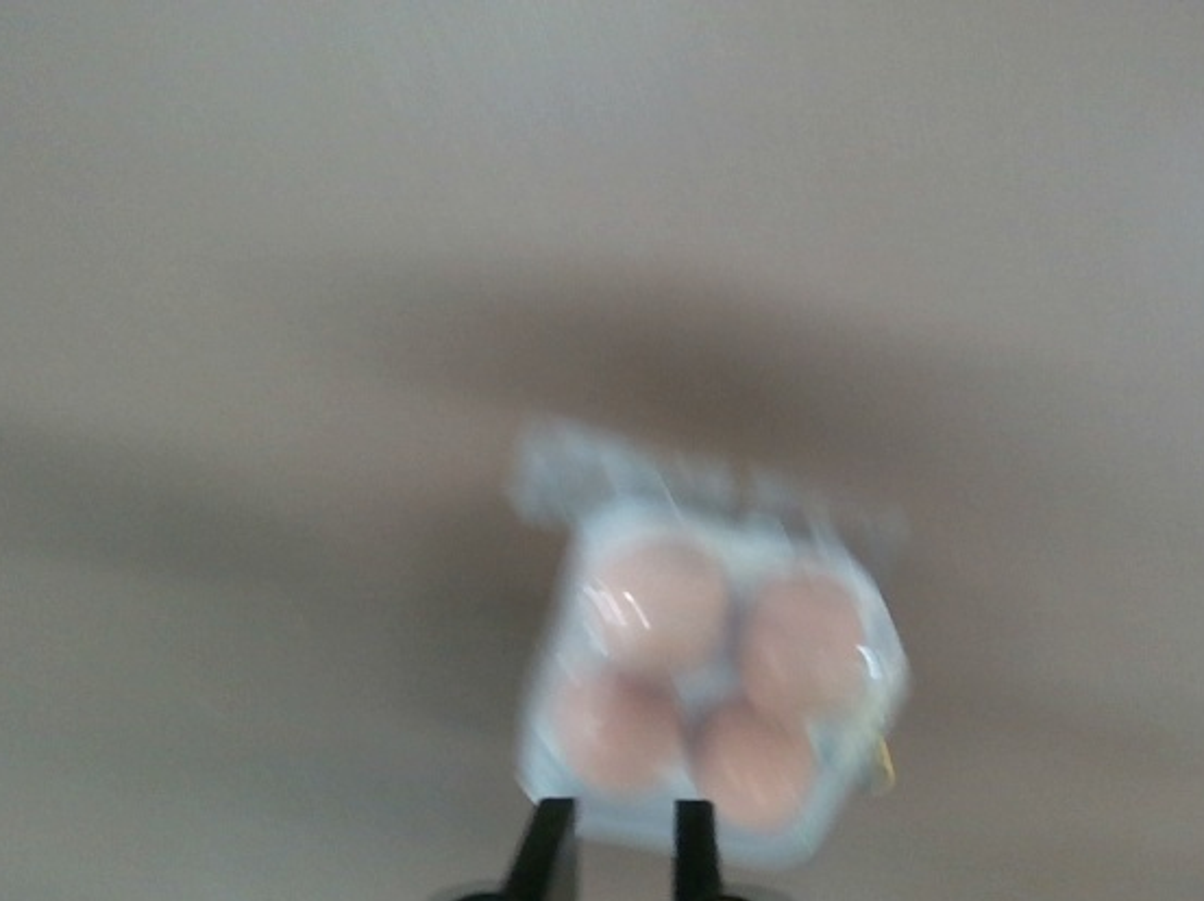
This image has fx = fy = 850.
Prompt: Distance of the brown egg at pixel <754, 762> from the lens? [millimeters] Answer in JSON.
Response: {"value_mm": 268}

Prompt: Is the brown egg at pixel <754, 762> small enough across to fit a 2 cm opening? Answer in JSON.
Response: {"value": false}

